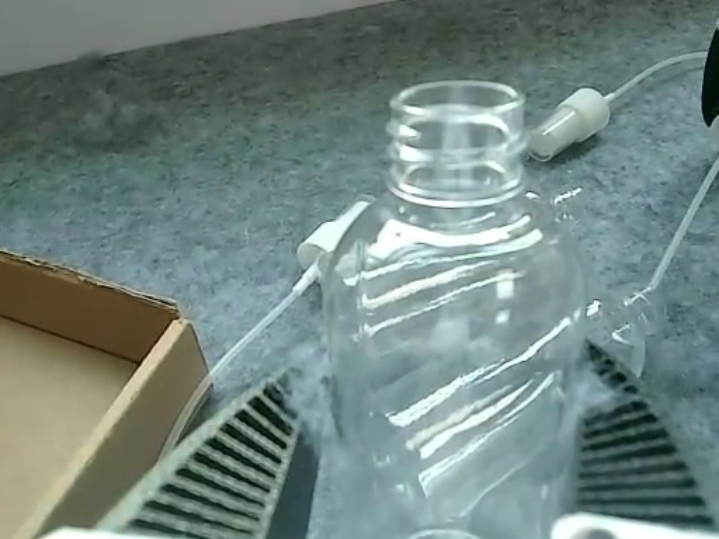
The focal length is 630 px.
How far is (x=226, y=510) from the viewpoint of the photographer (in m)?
0.091

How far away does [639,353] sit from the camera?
0.758ft

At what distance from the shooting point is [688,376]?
223 mm

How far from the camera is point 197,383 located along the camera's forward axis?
216 mm

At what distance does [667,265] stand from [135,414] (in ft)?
0.686

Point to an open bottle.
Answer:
(457, 308)

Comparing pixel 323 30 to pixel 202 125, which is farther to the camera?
pixel 323 30

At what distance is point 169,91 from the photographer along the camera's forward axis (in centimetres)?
37.5

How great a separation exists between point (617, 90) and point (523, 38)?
0.281 feet

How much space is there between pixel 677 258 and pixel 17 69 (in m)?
0.396

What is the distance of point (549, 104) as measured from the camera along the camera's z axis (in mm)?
343

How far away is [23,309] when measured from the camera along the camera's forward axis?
0.810ft

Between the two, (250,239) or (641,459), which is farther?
(250,239)

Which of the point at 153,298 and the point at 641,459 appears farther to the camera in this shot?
the point at 153,298

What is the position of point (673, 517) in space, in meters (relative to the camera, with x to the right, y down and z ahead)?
(0.041, 0.033, 0.084)

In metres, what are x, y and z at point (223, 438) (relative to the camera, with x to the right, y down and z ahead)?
(-0.022, 0.028, 0.104)

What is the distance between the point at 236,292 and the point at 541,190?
0.484 feet

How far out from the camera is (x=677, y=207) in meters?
0.281
